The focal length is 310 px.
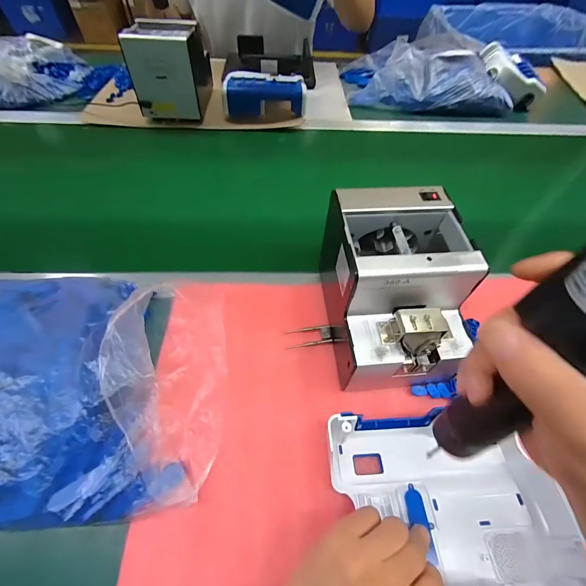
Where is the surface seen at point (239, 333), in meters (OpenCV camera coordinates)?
(-0.066, 0.049, 0.380)

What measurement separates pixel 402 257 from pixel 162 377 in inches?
11.32

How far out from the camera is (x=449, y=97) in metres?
0.73

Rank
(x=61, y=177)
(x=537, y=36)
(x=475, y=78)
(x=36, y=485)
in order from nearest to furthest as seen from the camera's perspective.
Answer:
1. (x=36, y=485)
2. (x=475, y=78)
3. (x=61, y=177)
4. (x=537, y=36)

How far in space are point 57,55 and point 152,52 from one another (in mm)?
367

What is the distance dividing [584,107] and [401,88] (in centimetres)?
51.2

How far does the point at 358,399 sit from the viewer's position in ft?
1.16

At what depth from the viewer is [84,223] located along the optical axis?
1064 mm

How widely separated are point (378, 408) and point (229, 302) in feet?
0.69

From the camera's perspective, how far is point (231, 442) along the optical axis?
318 mm

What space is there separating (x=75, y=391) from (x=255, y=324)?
0.19 meters

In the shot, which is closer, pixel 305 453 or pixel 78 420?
pixel 78 420

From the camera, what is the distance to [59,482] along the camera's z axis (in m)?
0.27

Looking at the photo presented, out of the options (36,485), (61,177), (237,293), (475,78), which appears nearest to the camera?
(36,485)

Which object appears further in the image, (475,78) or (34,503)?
(475,78)

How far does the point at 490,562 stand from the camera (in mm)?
250

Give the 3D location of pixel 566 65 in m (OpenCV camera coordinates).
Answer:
(0.823, -0.686, 0.940)

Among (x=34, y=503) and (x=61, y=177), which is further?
(x=61, y=177)

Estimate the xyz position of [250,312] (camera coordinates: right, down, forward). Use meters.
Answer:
(-0.053, 0.024, 0.391)

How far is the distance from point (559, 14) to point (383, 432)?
179.3cm

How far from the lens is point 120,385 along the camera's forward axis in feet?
0.94

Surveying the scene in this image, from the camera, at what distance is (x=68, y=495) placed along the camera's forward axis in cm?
27.3

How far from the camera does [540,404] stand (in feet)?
0.44
